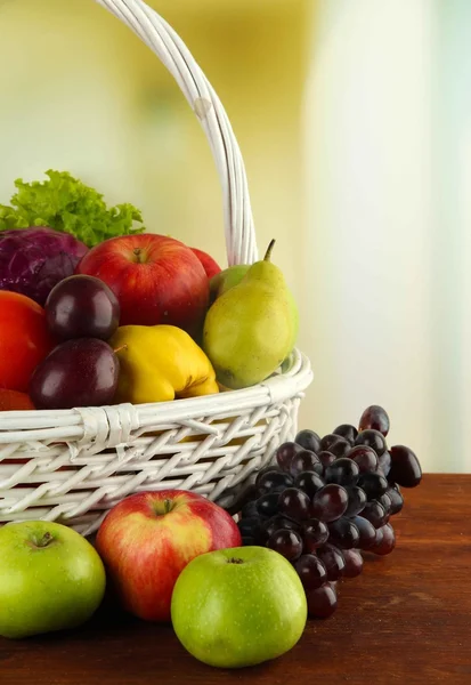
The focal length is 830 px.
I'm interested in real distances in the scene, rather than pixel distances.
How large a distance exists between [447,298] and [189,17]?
1021 millimetres

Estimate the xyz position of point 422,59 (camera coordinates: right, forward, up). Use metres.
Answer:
(0.50, 2.24, 0.76)

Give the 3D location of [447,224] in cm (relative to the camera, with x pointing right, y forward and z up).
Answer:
(57, 224, 32)

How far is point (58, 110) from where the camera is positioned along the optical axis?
216 centimetres

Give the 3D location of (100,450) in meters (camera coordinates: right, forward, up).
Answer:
(-0.12, 0.71, -0.09)

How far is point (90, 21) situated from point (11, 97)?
0.93ft

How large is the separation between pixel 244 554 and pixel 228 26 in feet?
6.22

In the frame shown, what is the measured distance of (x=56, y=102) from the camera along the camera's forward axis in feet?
7.09

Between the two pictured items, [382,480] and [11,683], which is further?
[382,480]

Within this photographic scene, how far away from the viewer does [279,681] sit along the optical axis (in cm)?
60

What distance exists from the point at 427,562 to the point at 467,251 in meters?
1.54

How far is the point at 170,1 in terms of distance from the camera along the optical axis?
2.22 metres

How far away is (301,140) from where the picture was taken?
225 centimetres

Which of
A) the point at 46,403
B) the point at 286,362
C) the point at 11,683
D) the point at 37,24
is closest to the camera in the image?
the point at 11,683

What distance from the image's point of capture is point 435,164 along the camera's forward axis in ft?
7.35

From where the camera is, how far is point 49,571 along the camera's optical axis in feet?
2.09

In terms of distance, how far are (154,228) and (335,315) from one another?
21.4 inches

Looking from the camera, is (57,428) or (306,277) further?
(306,277)

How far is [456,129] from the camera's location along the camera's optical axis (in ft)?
7.35

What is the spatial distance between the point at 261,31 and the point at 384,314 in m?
0.83

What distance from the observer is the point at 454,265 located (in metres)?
2.24

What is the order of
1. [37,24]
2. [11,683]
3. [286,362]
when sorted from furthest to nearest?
[37,24] → [286,362] → [11,683]

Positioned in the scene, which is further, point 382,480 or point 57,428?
point 382,480
